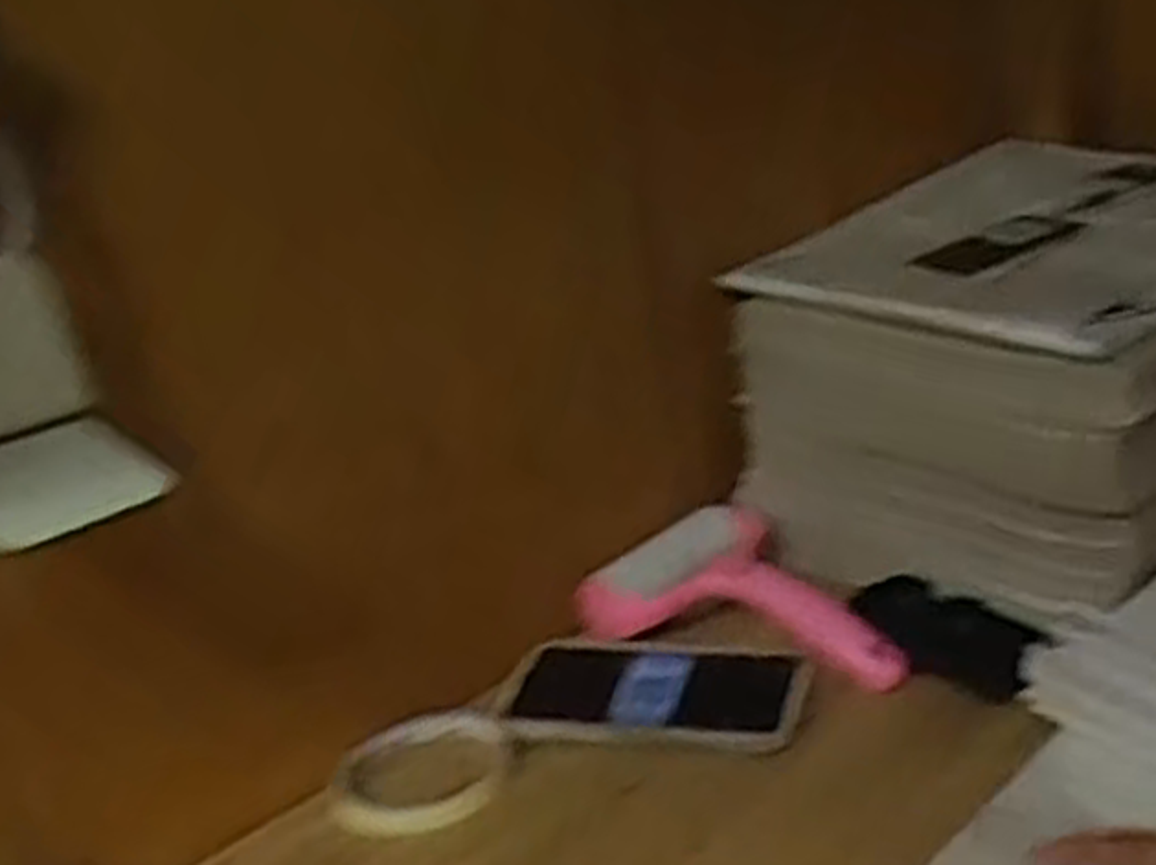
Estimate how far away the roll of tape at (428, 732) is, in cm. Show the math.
Edges: (328, 798), (514, 751)
Real size ≈ 9.7 cm
Size in the image = √((514 - 328)² + (798 - 751)²) = 192 px
Focal length ≈ 1350 px
Distance = focal length × real size / size in the image = 1350 × 9.7 / 192 = 68.2 cm
